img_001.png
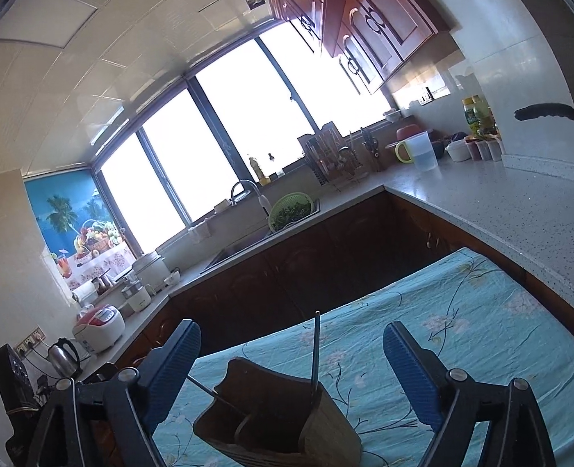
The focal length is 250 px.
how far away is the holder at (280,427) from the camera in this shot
19.7 cm
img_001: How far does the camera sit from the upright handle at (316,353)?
20.8 cm
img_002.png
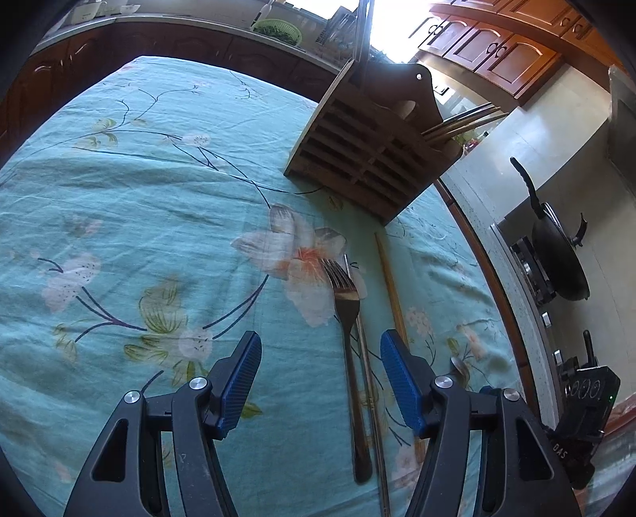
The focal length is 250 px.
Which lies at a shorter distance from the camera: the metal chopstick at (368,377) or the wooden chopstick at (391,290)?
the metal chopstick
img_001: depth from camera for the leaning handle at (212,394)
23.4 cm
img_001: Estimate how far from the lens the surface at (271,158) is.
171.9 cm
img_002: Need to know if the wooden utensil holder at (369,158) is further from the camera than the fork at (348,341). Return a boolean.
true
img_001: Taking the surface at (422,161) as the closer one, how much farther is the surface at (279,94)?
72.4 cm
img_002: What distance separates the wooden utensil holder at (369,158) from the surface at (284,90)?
35.6 cm
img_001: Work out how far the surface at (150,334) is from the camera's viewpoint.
111.9 cm
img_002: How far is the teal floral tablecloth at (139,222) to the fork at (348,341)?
17.8 cm
